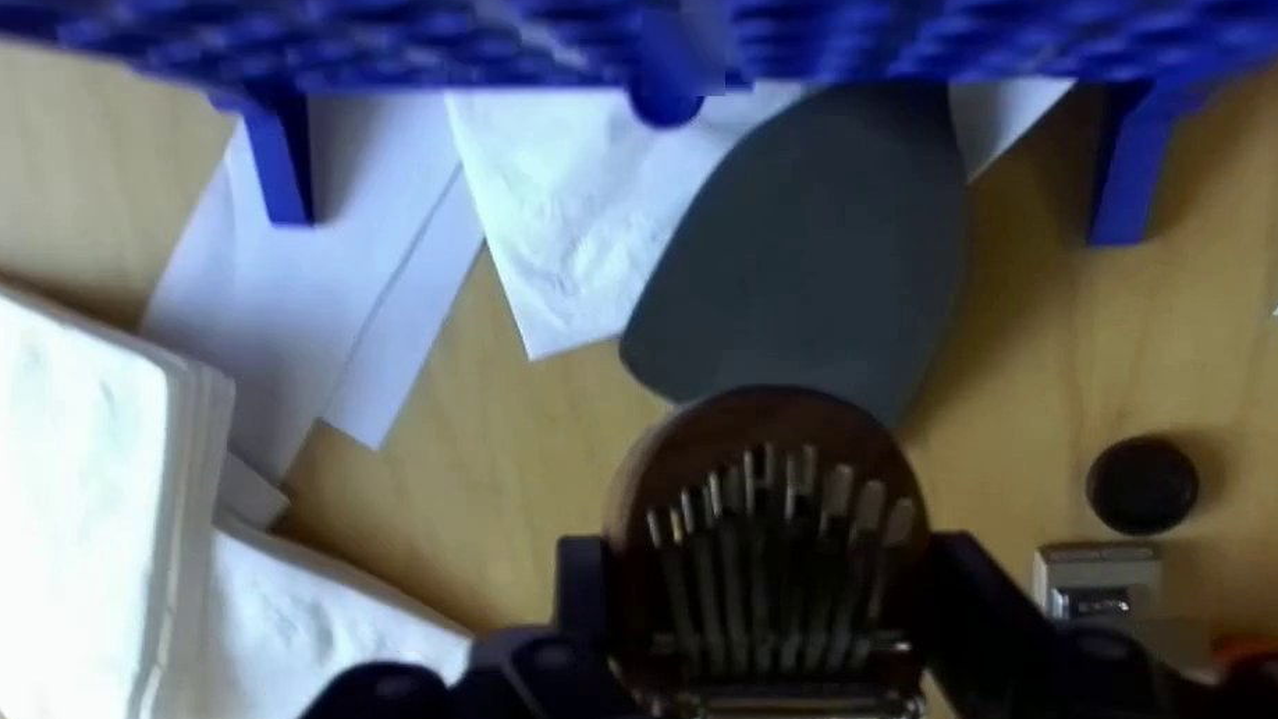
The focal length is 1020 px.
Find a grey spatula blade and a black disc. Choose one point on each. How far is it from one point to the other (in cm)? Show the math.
Grey spatula blade: at (815, 254), depth ≈ 30.0 cm
Black disc: at (1142, 485), depth ≈ 32.2 cm
Difference in the image plane ≈ 12.8 cm
Depth difference = 32.2 − 30.0 = 2.2 cm
Straight-line distance = √(difference in the image plane² + depth difference²) = √(12.8² + 2.2²) = 13.0 cm
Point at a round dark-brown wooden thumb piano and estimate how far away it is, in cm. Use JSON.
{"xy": [773, 517], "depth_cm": 15.5}
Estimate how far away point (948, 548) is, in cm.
15.7
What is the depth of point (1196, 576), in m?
0.333
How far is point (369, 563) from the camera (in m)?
0.382
